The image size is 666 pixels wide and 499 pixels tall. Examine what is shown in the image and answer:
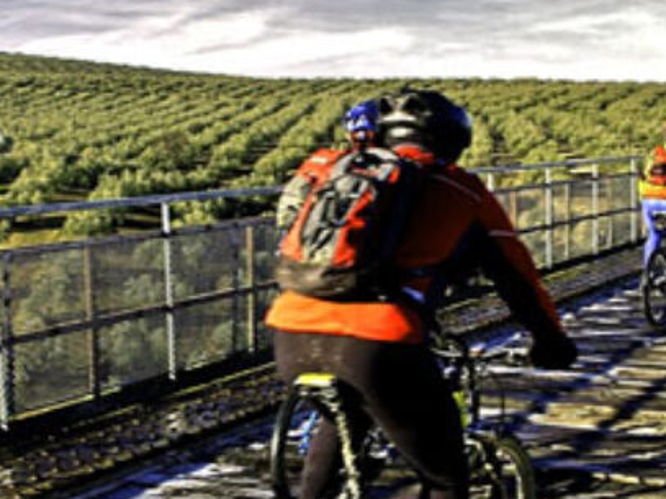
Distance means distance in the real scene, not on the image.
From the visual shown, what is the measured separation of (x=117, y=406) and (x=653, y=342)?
521 centimetres

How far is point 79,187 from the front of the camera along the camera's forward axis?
37.0m

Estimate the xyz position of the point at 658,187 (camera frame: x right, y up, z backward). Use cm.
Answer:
(330, 63, -1272)

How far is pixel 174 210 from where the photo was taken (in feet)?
100

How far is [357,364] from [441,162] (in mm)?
707

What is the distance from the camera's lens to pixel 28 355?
8112 mm

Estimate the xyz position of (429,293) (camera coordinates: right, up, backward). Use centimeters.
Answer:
(28, -13, -363)

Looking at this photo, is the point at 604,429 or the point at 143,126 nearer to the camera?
the point at 604,429

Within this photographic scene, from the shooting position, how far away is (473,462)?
450cm

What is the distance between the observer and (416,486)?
21.6 feet

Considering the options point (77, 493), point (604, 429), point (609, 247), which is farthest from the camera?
point (609, 247)

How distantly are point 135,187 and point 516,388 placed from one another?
25.2 metres

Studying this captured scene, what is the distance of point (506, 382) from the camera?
948cm

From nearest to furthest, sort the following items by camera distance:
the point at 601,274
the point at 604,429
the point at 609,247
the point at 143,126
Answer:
the point at 604,429 < the point at 601,274 < the point at 609,247 < the point at 143,126

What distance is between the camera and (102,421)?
8.49 m

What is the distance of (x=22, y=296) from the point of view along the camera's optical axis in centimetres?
812

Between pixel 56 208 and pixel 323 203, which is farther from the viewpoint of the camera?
pixel 56 208

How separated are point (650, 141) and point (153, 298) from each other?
5119 centimetres

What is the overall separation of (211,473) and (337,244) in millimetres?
4033

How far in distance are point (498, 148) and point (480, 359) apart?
53.2m

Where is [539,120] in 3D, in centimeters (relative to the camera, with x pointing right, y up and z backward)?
(1174, 734, -7156)

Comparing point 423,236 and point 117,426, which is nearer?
point 423,236

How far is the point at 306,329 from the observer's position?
11.4 ft
